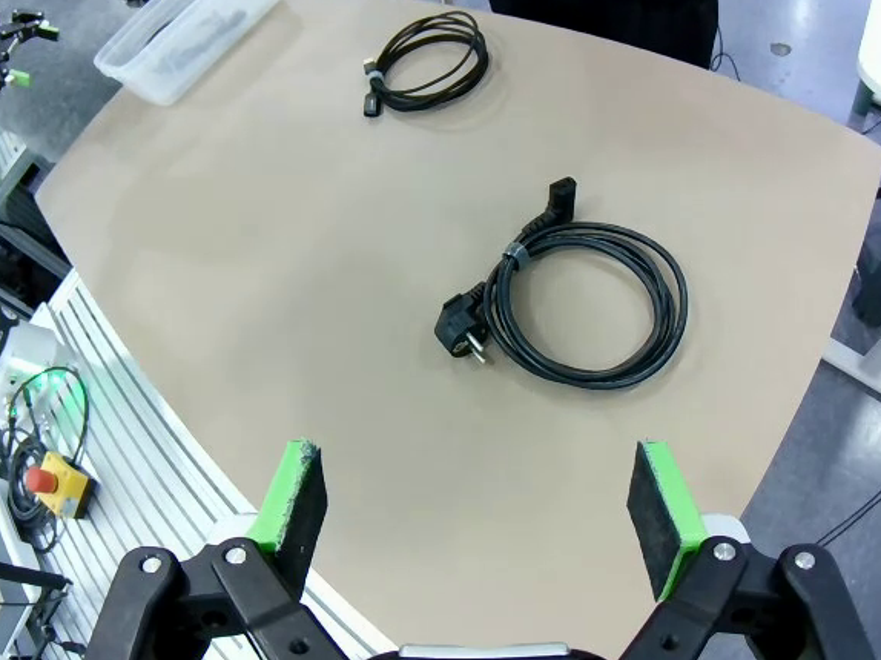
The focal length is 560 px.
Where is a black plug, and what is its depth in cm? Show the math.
Pixel: (461, 327)
Edge pixels: (436, 323), (485, 323)
Size in pixels = 485 - 436 = 49 px
Real size: about 3.8 cm
Depth = focal length * real size / size in pixels = 560 * 3.8 / 49 = 43.4 cm
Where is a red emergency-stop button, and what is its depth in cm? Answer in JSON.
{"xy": [40, 481], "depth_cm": 59.3}
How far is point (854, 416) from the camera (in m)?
1.06
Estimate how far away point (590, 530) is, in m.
0.36
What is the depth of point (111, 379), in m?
0.76
